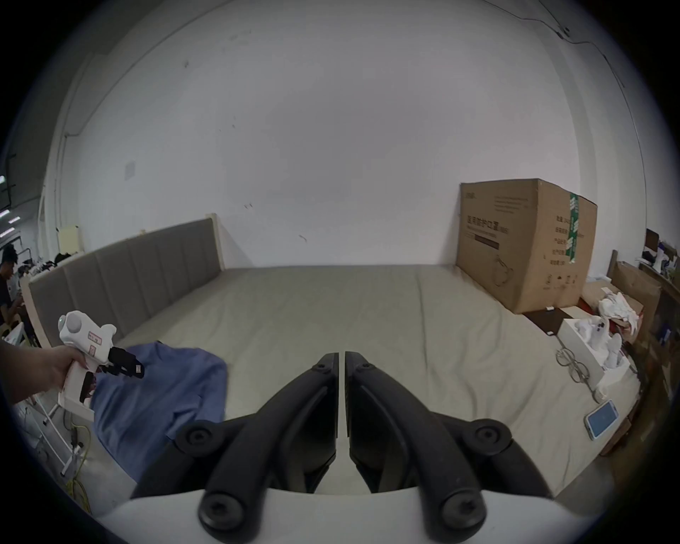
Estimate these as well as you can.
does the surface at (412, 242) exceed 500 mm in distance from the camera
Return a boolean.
true
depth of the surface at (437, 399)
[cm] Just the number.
31.8
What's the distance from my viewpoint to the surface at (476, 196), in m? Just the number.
0.826
